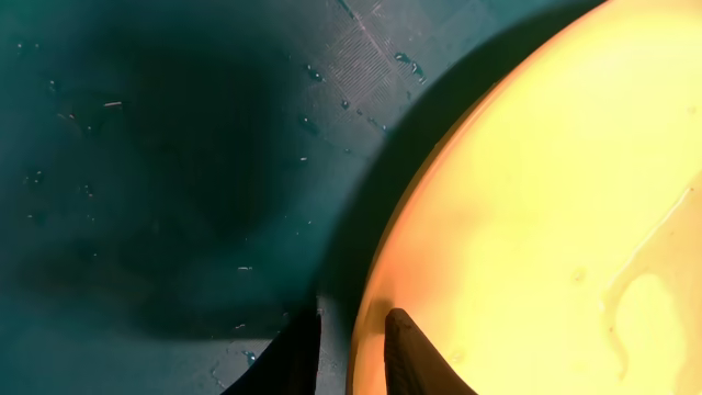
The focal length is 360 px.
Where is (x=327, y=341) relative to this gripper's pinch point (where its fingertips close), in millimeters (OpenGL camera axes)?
(-6, -5, -2)

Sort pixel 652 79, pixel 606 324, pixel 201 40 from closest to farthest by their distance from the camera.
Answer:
pixel 201 40, pixel 652 79, pixel 606 324

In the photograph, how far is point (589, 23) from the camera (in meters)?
0.090

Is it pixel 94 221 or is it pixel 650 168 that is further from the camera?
pixel 650 168

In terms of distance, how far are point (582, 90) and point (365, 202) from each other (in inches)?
2.57

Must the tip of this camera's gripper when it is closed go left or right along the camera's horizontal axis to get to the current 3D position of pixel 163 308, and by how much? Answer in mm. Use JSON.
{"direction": "left", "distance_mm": 46}

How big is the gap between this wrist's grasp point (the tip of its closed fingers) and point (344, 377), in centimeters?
2.0

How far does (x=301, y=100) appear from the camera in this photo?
3.16 inches

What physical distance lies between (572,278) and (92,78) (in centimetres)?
13.7

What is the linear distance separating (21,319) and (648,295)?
0.181 m

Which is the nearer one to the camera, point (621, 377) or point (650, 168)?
point (650, 168)

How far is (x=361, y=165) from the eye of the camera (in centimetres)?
8.7

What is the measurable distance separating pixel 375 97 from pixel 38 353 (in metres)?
0.101

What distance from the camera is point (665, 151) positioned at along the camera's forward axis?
0.104 metres

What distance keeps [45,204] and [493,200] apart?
0.350 ft

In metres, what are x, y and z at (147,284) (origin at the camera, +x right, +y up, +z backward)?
(-0.049, -0.021, -0.085)

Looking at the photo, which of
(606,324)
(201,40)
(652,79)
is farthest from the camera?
(606,324)

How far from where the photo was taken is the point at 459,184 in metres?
0.093

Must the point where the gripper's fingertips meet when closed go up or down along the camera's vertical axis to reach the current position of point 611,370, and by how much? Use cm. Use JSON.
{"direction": "down", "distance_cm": 2.8}

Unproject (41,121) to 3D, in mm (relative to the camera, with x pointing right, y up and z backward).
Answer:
(-63, 16, -71)

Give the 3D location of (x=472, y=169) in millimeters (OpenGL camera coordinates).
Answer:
(31, 8, -93)

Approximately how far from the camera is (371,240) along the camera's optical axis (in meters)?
0.093

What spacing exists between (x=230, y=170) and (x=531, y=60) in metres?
0.078

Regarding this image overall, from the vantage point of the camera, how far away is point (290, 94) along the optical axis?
0.079m

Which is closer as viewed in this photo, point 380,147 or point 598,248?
point 380,147

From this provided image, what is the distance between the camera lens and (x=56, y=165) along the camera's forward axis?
0.074 metres

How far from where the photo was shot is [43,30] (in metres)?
0.067
